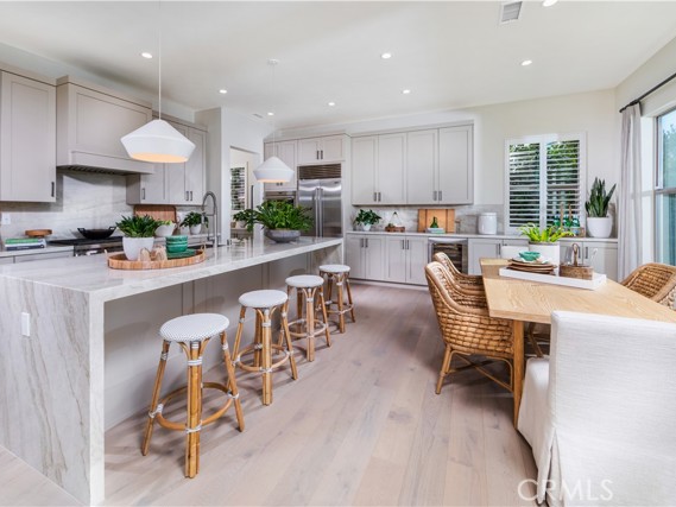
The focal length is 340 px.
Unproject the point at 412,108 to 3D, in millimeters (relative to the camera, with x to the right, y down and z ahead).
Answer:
(1175, -2296, 5472)

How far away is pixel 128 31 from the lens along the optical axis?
9.92ft

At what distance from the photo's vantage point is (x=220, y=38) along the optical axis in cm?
318

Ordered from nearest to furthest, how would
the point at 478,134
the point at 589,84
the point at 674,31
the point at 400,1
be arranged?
the point at 400,1
the point at 674,31
the point at 589,84
the point at 478,134

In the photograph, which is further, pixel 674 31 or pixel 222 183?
pixel 222 183

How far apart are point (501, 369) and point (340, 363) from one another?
1.25 metres

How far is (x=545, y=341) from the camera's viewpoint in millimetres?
3110

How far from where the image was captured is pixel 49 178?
11.1ft

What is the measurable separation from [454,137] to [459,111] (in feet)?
1.54

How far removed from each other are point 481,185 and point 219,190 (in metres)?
4.11

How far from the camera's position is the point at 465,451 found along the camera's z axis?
1.77 metres

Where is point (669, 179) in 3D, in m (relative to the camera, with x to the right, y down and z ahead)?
(3.43, -0.77, 3.71)

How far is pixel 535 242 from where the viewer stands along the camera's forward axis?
2.93m

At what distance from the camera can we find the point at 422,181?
563 centimetres

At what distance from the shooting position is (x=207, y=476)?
154cm

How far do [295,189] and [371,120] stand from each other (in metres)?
1.82

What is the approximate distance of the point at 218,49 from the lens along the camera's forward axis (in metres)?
3.38

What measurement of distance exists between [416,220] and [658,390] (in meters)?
4.87

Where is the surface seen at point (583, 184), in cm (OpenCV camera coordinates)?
(341, -96, 491)

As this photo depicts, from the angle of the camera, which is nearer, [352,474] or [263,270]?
[352,474]

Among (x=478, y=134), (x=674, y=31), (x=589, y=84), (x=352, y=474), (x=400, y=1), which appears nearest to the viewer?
(x=352, y=474)

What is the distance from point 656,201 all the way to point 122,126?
606 centimetres
